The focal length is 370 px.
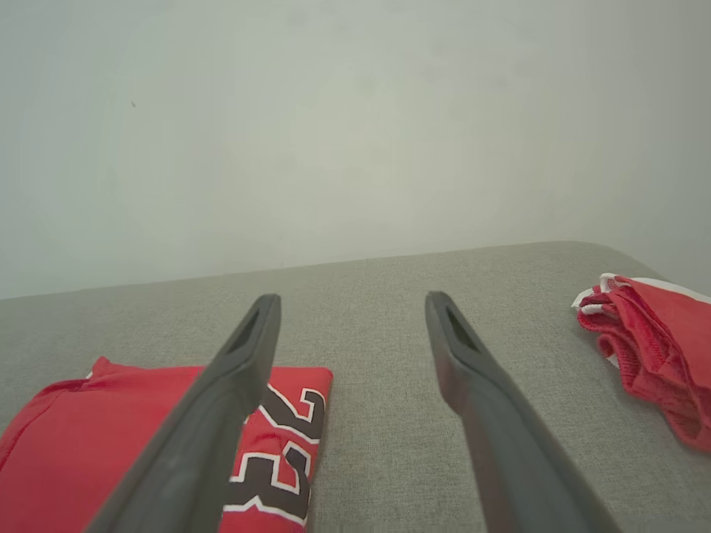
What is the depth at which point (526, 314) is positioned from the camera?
1.093 feet

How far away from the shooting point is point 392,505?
0.194 meters

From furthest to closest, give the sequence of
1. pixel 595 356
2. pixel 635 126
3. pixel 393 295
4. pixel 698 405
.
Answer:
1. pixel 635 126
2. pixel 393 295
3. pixel 595 356
4. pixel 698 405

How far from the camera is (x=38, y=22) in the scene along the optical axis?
1.794ft

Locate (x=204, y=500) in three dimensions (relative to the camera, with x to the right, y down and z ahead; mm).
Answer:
(-26, 40, 59)

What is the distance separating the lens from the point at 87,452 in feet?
0.703

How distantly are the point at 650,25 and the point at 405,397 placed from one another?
626mm

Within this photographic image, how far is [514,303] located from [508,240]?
0.321 m

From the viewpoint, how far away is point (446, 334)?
3.56 inches

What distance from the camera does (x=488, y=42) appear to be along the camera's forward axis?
1.734ft

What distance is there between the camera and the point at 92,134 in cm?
60.8

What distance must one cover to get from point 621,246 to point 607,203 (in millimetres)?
89

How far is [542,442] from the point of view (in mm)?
61

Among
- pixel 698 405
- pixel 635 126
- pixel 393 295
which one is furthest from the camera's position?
pixel 635 126

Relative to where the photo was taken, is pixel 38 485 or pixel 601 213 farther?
pixel 601 213

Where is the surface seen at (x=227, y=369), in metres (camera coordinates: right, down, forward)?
(-0.028, 0.023, 0.080)

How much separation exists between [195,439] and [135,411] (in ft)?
0.747

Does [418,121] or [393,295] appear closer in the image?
[393,295]

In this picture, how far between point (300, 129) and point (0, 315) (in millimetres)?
493

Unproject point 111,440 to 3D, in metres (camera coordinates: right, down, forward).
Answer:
(-0.155, 0.110, 0.222)

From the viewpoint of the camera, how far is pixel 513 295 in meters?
0.366

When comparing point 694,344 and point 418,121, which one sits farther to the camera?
point 418,121

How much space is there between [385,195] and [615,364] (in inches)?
17.18
